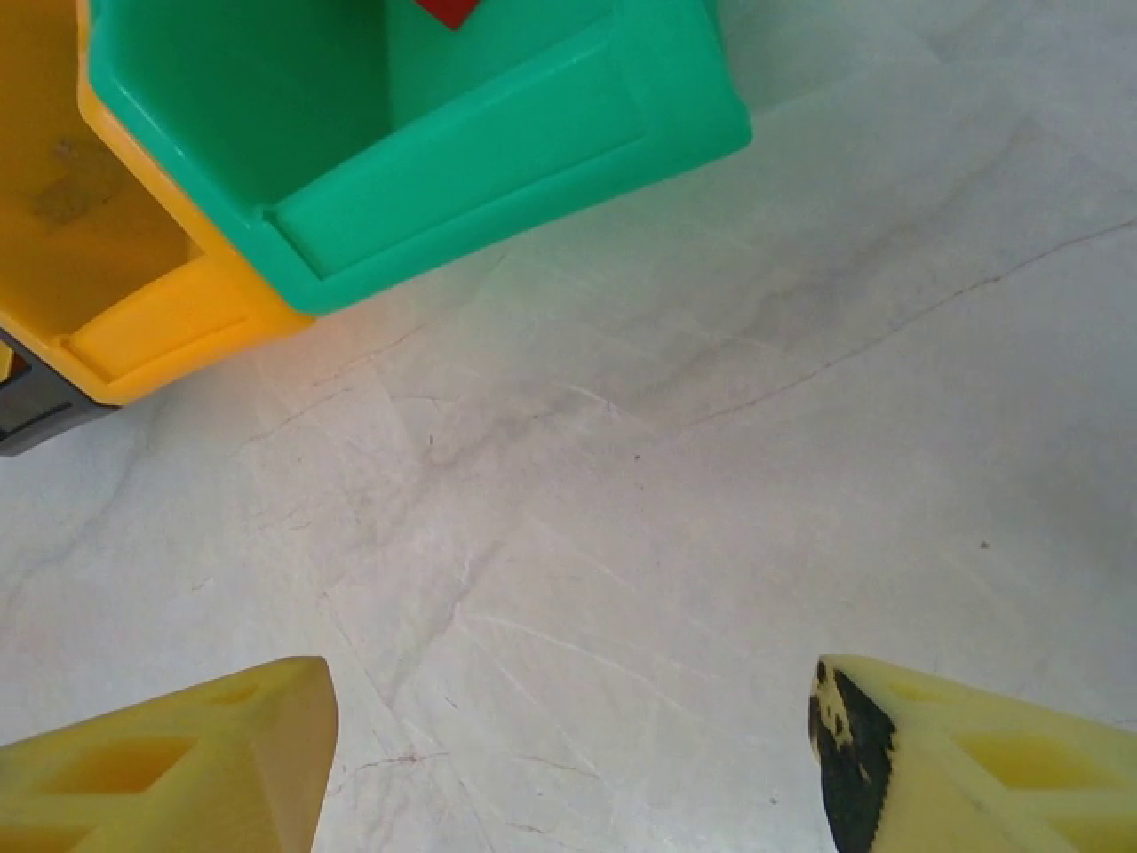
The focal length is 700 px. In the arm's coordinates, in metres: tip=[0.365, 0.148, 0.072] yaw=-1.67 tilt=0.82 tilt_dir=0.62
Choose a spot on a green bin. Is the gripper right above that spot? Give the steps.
Green bin: at (498, 169)
Going straight down, the gripper lands at: (739, 629)
Gap right in the picture ~ -0.029 m
Gap up in the picture ~ 0.090 m
Picture right, in the arm's axes = (cos(yaw), sin(yaw)) = (cos(-1.67), sin(-1.67)) = (-0.099, -0.995)
Picture up, in the arm's axes = (-sin(yaw), cos(yaw)) = (0.995, -0.099)
Move = gap right * picture right + gap up * picture up = -0.029 * (-0.099, -0.995) + 0.090 * (0.995, -0.099) = (0.092, 0.020) m
New position = tip + move = (0.365, 0.148) + (0.092, 0.020) = (0.457, 0.168) m
Distance to move = sqrt(0.092**2 + 0.020**2) = 0.094 m
Lined up (within 0.02 m)? 0.094 >= 0.02, so no
